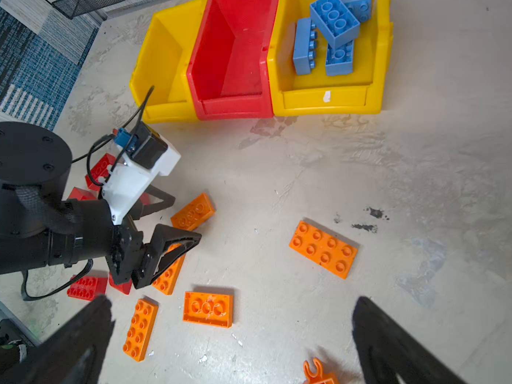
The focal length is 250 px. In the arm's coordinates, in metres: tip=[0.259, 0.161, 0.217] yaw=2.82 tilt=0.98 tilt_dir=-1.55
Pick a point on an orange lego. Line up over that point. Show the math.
Orange lego: pixel (315, 244)
Where the gripper would land: (316, 300)
Offset right in the image: about 0.008 m
Offset up in the image: about 0.052 m
Image right, in the arm's axes = (cos(yaw), sin(yaw)) = (cos(2.82), sin(2.82)) = (-0.949, 0.316)
Image up, in the arm's axes = (-sin(yaw), cos(yaw)) = (-0.316, -0.949)
Move = offset right * image right + offset up * image up = 0.008 * (-0.949, 0.316) + 0.052 * (-0.316, -0.949) = (-0.024, -0.047) m
Goal = tip + move = (0.259, 0.161) + (-0.024, -0.047) = (0.235, 0.114) m
Distance to move = sqrt((-0.024)^2 + (-0.047)^2) = 0.053 m
Lined up before moving (within 0.02 m)? 0.053 >= 0.02, so no
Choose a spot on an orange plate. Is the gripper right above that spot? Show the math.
Orange plate: pixel (207, 308)
Where the gripper would land: (316, 300)
Offset right in the image: about -0.129 m
Offset up in the image: about -0.008 m
Image right, in the arm's axes = (cos(yaw), sin(yaw)) = (cos(2.82), sin(2.82)) = (-0.949, 0.316)
Image up, in the arm's axes = (-sin(yaw), cos(yaw)) = (-0.316, -0.949)
Move = offset right * image right + offset up * image up = -0.129 * (-0.949, 0.316) + (-0.008) * (-0.316, -0.949) = (0.125, -0.033) m
Goal = tip + move = (0.259, 0.161) + (0.125, -0.033) = (0.384, 0.128) m
Distance to move = sqrt(0.125^2 + (-0.033)^2) = 0.129 m
Lined up (within 0.02 m)? 0.129 >= 0.02, so no
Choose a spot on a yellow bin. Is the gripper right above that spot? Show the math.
Yellow bin: pixel (313, 93)
Where the gripper would land: (316, 300)
Offset right in the image: about 0.034 m
Offset up in the image: about 0.204 m
Image right, in the arm's axes = (cos(yaw), sin(yaw)) = (cos(2.82), sin(2.82)) = (-0.949, 0.316)
Image up, in the arm's axes = (-sin(yaw), cos(yaw)) = (-0.316, -0.949)
Move = offset right * image right + offset up * image up = 0.034 * (-0.949, 0.316) + 0.204 * (-0.316, -0.949) = (-0.097, -0.183) m
Goal = tip + move = (0.259, 0.161) + (-0.097, -0.183) = (0.162, -0.022) m
Distance to move = sqrt((-0.097)^2 + (-0.183)^2) = 0.207 m
Lined up (within 0.02 m)? 0.207 >= 0.02, so no
